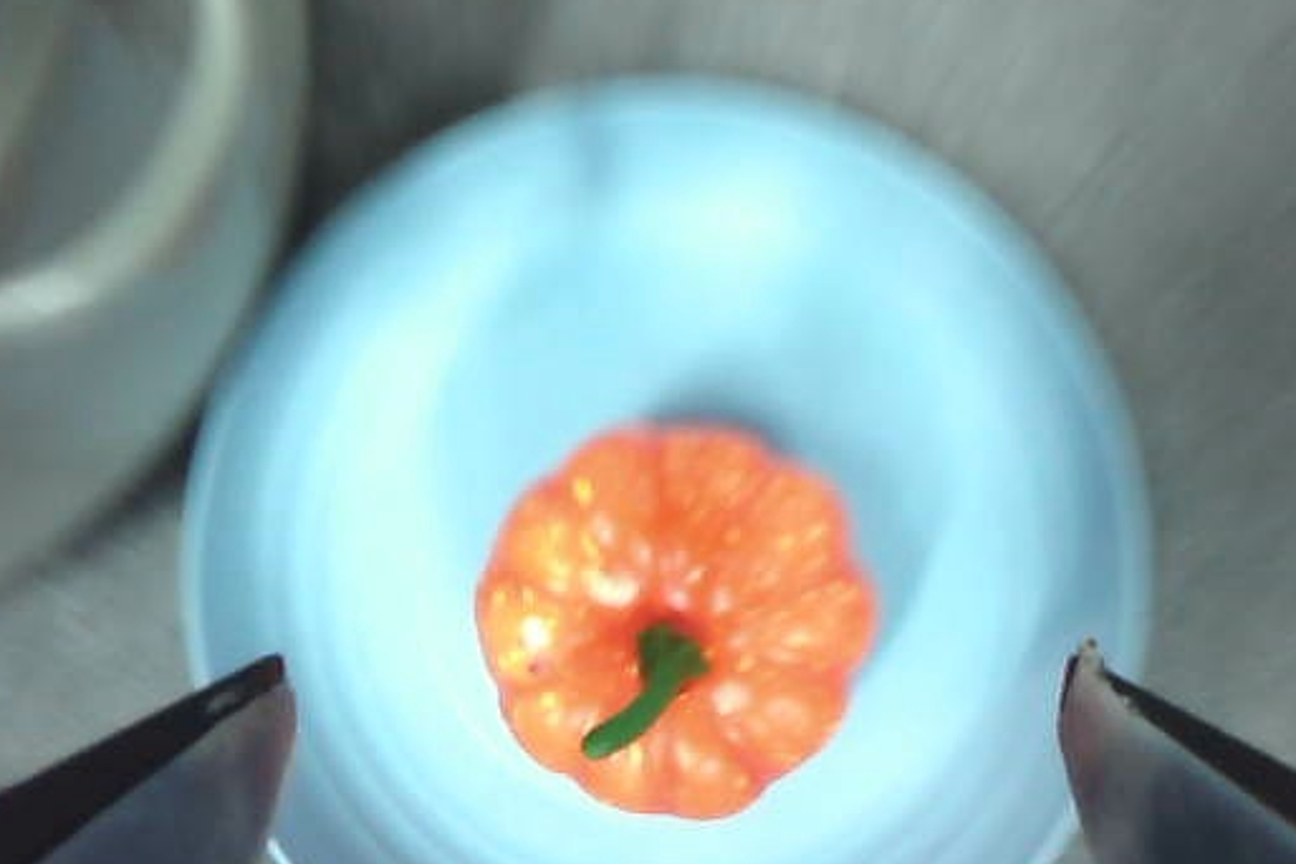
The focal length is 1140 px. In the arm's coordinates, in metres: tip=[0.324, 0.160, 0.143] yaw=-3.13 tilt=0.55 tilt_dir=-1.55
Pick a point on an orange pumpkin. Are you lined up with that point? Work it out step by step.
Orange pumpkin: at (678, 617)
Going straight down, the gripper lands at: (678, 682)
Error right in the picture ≈ 0.000 m
Error up in the picture ≈ 0.012 m
Picture right, in the arm's axes = (cos(yaw), sin(yaw)) = (cos(-3.13), sin(-3.13)) = (-1.000, -0.012)
Picture up, in the arm's axes = (-sin(yaw), cos(yaw)) = (0.012, -1.000)
Move = error right * picture right + error up * picture up = 0.000 * (-1.000, -0.012) + 0.012 * (0.012, -1.000) = (0.000, -0.012) m
Target = tip + move = (0.324, 0.160) + (0.000, -0.012) = (0.324, 0.148) m
Length of the move = sqrt(0.000^2 + (-0.012)^2) = 0.012 m
Lined up (within 0.02 m)? 0.012 < 0.02, so yes
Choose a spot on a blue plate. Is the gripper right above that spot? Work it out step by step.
Blue plate: at (430, 317)
Going straight down, the gripper lands at: (678, 682)
Error right in the picture ≈ -0.059 m
Error up in the picture ≈ 0.083 m
Picture right, in the arm's axes = (cos(yaw), sin(yaw)) = (cos(-3.13), sin(-3.13)) = (-1.000, -0.012)
Picture up, in the arm's axes = (-sin(yaw), cos(yaw)) = (0.012, -1.000)
Move = error right * picture right + error up * picture up = -0.059 * (-1.000, -0.012) + 0.083 * (0.012, -1.000) = (0.060, -0.082) m
Target = tip + move = (0.324, 0.160) + (0.060, -0.082) = (0.384, 0.078) m
Length of the move = sqrt(0.060^2 + (-0.082)^2) = 0.102 m
Lined up (within 0.02 m)? 0.102 >= 0.02, so no
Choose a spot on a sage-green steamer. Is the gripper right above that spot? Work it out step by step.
Sage-green steamer: at (6, 165)
Going straight down, the gripper lands at: (678, 682)
Error right in the picture ≈ -0.094 m
Error up in the picture ≈ 0.070 m
Picture right, in the arm's axes = (cos(yaw), sin(yaw)) = (cos(-3.13), sin(-3.13)) = (-1.000, -0.012)
Picture up, in the arm's axes = (-sin(yaw), cos(yaw)) = (0.012, -1.000)
Move = error right * picture right + error up * picture up = -0.094 * (-1.000, -0.012) + 0.070 * (0.012, -1.000) = (0.095, -0.069) m
Target = tip + move = (0.324, 0.160) + (0.095, -0.069) = (0.419, 0.091) m
Length of the move = sqrt(0.095^2 + (-0.069)^2) = 0.117 m
Lined up (within 0.02 m)? 0.117 >= 0.02, so no
